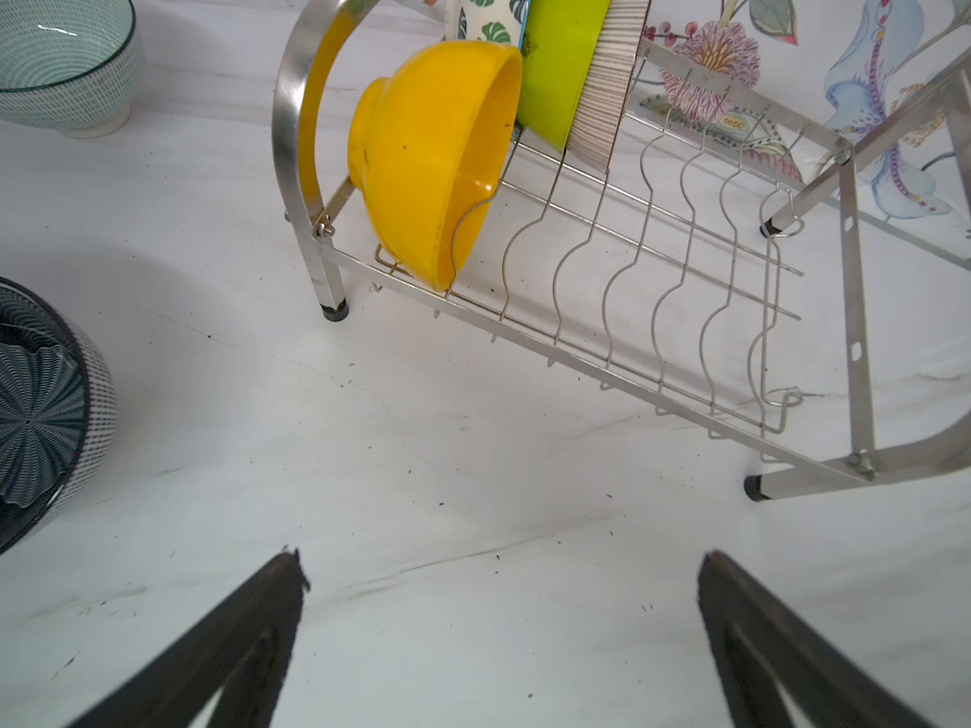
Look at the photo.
1. Do we move right or left to line up with the orange-yellow bowl located at (433, 158)?
Left.
2. Please report the distance between the fingertips and the pink striped bowl located at (610, 76). Give it in cm.
23.0 cm.
3. The pale celadon bowl located at (29, 56) sideways from the fingers: how far, in cm?
Left: 30.8 cm.
4. What's the planar correction from the current tool axis to the lime green bowl located at (558, 68), in cm?
Right: 3.8 cm, then up: 11.4 cm.
5. How distant is the dish rack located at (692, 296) from the gripper fingertips, in cm?
30.3 cm.
6. would 40 cm of forward travel leave the gripper short of the pale celadon bowl located at (29, 56)
(yes/no)
No.
7. My camera shows the orange-yellow bowl located at (433, 158); should I move up or down in this frame to point straight at it?
Up.
